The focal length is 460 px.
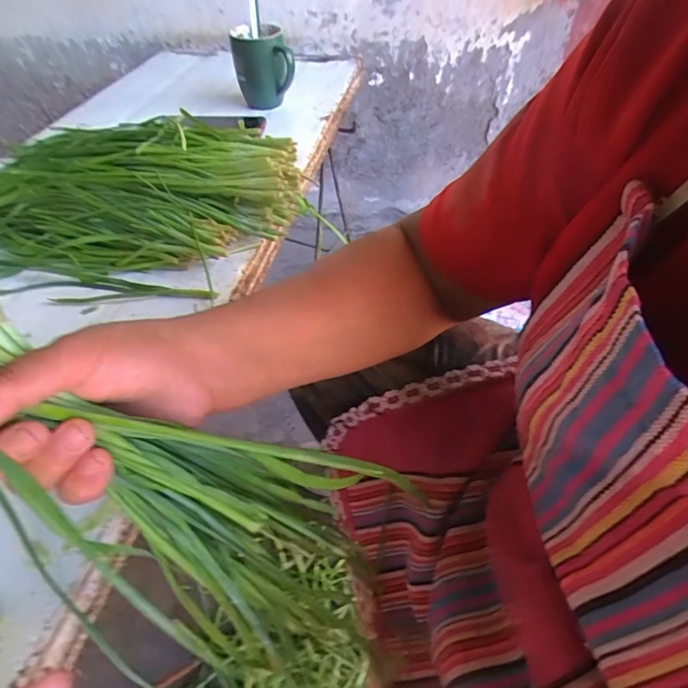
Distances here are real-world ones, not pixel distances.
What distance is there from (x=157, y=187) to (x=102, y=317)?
0.15 metres

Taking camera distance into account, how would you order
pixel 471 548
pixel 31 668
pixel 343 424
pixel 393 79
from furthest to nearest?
pixel 393 79
pixel 343 424
pixel 471 548
pixel 31 668

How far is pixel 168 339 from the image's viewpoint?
23.6cm

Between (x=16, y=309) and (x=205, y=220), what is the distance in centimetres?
19.8

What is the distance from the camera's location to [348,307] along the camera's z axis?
0.31m

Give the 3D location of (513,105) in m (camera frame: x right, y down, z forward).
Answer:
(0.389, -0.547, 1.051)

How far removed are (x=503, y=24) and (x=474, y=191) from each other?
0.90m

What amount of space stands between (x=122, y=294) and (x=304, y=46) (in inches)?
32.61

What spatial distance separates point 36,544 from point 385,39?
1.09 metres

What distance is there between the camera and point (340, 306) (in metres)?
0.30

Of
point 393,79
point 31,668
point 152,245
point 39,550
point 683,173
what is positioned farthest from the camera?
point 393,79

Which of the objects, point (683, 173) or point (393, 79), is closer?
point (683, 173)

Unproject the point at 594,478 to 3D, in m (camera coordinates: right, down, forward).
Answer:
(0.107, 0.058, 0.196)

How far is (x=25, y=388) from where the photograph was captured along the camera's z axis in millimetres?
192

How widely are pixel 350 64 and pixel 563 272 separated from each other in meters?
0.89

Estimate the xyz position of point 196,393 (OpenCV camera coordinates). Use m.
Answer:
(-0.080, 0.027, 0.248)

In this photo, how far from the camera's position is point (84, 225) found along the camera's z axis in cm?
49.1

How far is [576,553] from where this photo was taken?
215 mm

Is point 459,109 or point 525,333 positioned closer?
point 525,333

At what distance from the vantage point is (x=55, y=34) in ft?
3.40

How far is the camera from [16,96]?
1.20m

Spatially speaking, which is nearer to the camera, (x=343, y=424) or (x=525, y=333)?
(x=525, y=333)

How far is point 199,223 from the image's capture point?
0.47 meters
